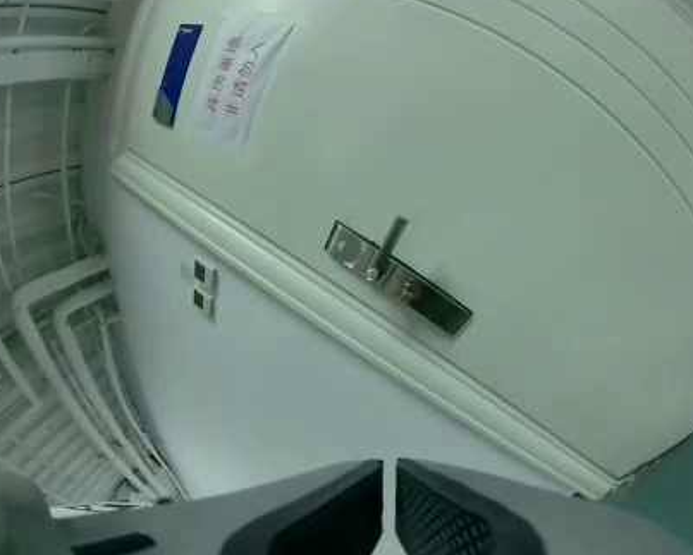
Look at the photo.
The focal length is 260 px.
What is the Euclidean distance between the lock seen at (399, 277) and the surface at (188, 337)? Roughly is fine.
about 88 cm

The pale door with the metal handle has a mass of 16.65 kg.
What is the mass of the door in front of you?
The door has a mass of 16.65 kg.

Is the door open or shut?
Shut

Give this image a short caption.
A tilted wrist-camera view of a pale door with a metal lever handle.

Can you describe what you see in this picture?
I see a pale door with a metal handle, a paper sign with red Chinese writing and a blue item on it, next to a wall with two small switch-like panels, with white pipes overhead and my gripper at the bottom edge.

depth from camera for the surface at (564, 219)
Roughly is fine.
about 35 cm

